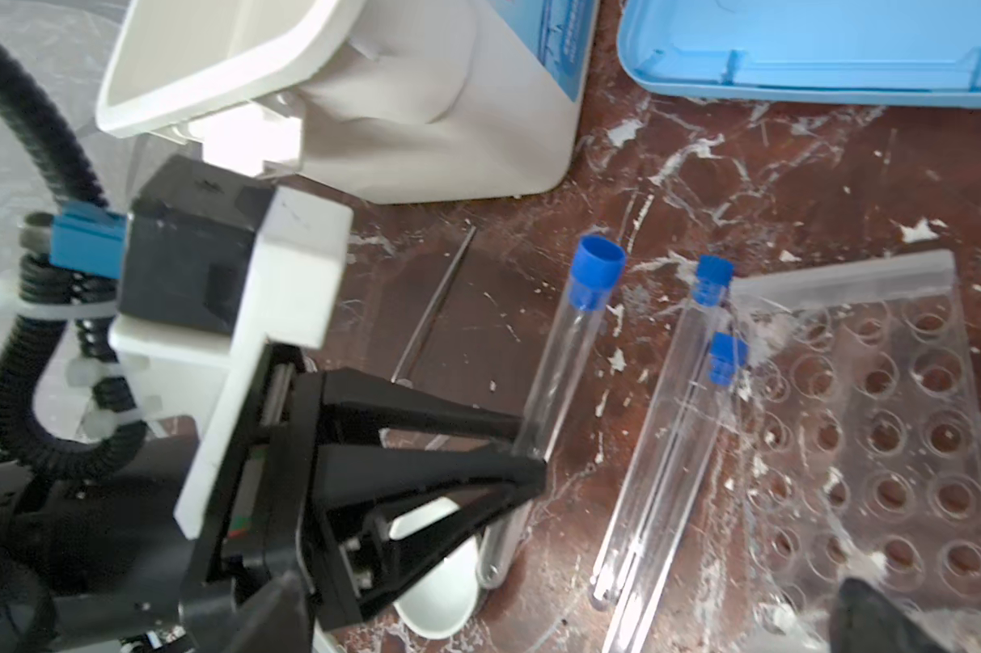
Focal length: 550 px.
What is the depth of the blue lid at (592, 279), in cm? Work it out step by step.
Actual size ~ 2.3 cm
Endpoints: (582, 310), (606, 238)
Size in pixels = sqrt((606 - 582)**2 + (310 - 238)**2) = 76 px
Depth = focal length * actual size / size in pixels = 550 * 2.3 / 76 = 16.6 cm
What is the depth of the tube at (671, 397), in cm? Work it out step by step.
Actual size ~ 16.5 cm
Endpoints: (595, 606), (722, 259)
Size in pixels = sqrt((722 - 595)**2 + (606 - 259)**2) = 370 px
Depth = focal length * actual size / size in pixels = 550 * 16.5 / 370 = 24.5 cm
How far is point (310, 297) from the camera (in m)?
0.135
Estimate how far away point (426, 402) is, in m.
0.202
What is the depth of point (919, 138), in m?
0.230
